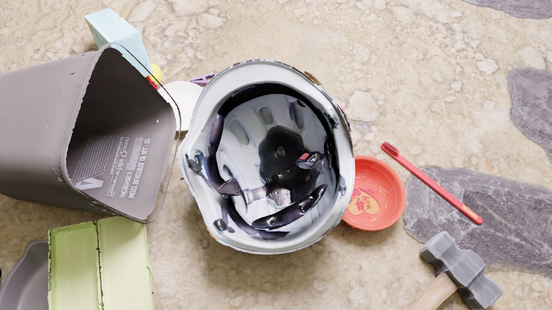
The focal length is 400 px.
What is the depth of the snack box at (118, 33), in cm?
67.8
